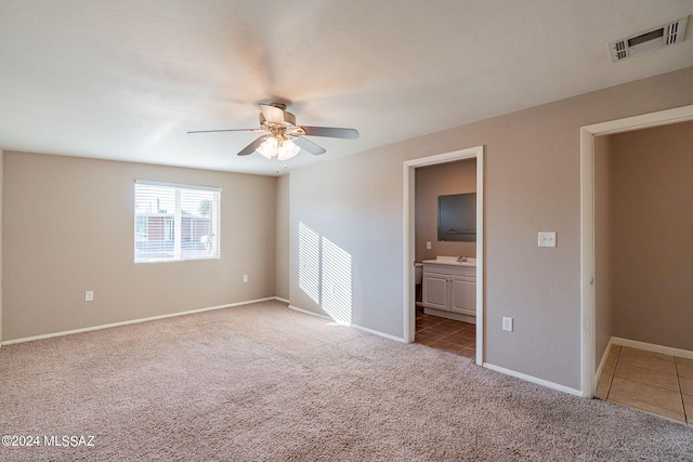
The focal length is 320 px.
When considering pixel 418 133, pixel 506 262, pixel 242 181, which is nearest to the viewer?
pixel 506 262

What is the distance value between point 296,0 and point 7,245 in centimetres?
477

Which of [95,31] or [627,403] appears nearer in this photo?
[95,31]

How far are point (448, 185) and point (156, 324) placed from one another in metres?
4.95

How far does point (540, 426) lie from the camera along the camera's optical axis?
219cm

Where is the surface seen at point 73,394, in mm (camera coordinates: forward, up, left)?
(2650, -1336, 2234)

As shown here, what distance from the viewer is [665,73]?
86.6 inches

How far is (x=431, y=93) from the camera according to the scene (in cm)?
252

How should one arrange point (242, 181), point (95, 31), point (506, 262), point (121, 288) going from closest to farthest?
1. point (95, 31)
2. point (506, 262)
3. point (121, 288)
4. point (242, 181)

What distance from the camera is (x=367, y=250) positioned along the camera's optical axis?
4.31 meters

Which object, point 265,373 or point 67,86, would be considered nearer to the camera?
point 67,86

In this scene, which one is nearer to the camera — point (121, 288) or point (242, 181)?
point (121, 288)

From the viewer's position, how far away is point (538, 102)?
2.71m

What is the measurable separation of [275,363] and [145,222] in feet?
10.6

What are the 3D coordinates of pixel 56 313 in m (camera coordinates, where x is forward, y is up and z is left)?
(4.23, -1.07, 3.78)

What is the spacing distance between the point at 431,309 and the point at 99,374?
4.20 m

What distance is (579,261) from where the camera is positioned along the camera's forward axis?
2.57 meters

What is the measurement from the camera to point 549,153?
274 cm

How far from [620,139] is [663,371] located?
98.2 inches

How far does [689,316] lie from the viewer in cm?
337

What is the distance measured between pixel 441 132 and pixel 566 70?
54.8 inches

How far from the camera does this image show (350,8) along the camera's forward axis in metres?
1.54

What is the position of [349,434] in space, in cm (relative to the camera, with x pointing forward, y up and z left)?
(212, -133, -2)
